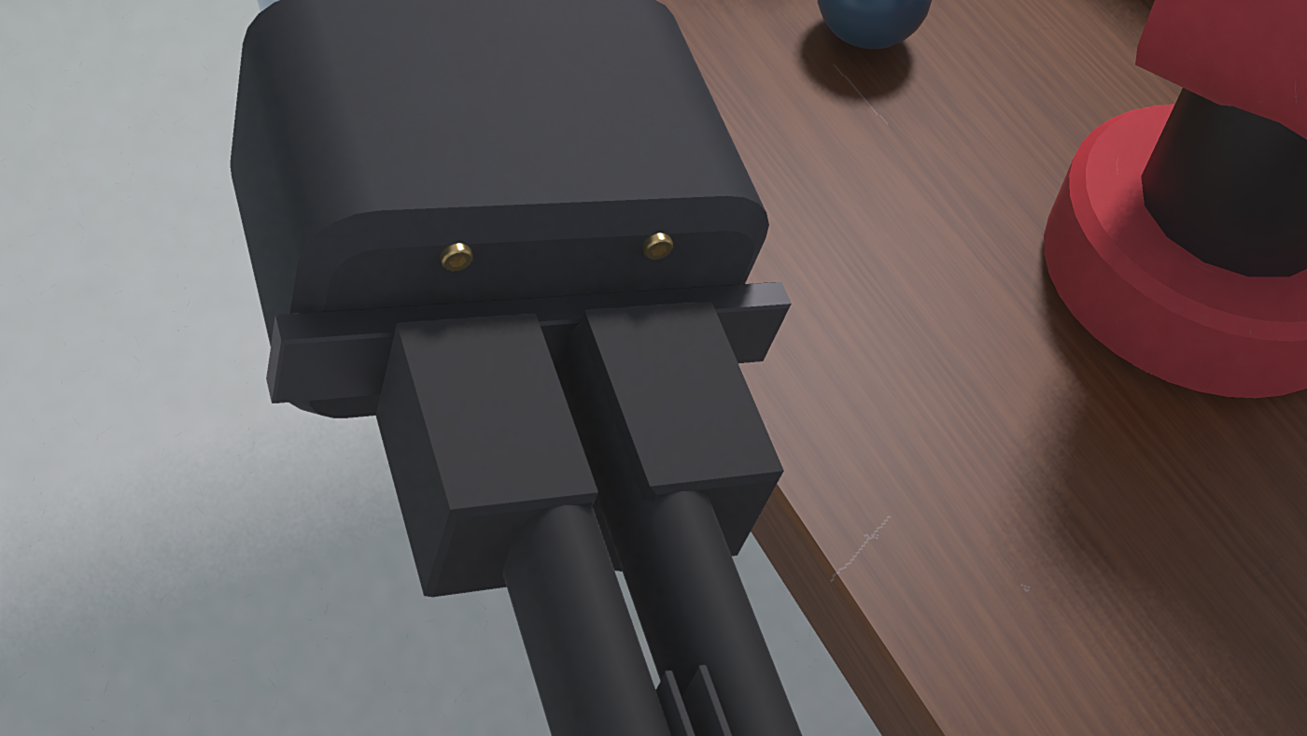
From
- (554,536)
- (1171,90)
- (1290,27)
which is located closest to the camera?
(554,536)

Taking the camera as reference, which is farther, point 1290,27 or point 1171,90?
point 1171,90

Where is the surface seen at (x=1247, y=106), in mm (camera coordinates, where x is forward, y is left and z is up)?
(464, -166, 73)

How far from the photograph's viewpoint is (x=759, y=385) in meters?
0.499

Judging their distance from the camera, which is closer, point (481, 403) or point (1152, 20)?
point (481, 403)

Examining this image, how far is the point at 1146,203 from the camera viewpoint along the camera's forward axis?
20.34 inches

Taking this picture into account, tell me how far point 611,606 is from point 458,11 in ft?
0.364

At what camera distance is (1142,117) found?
546 millimetres

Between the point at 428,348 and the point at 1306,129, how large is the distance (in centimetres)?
29.9

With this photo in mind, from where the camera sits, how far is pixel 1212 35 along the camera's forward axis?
1.466 feet

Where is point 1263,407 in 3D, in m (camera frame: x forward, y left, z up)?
(0.517, -0.190, -0.012)

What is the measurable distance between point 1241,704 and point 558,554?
0.910ft

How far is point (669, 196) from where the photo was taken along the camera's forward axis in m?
0.270

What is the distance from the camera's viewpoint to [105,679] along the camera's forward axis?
142.8 cm

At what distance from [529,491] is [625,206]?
0.052m

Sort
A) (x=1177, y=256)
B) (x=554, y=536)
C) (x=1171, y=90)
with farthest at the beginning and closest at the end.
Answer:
(x=1171, y=90)
(x=1177, y=256)
(x=554, y=536)

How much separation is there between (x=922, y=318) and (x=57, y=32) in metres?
1.664

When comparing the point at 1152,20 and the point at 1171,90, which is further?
the point at 1171,90

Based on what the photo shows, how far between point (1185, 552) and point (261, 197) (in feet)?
1.007

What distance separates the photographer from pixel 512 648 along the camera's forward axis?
1494mm

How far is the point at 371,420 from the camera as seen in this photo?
163.8cm

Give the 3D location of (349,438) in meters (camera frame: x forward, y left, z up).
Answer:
(1.621, 0.296, -0.069)

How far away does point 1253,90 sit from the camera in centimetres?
45.3
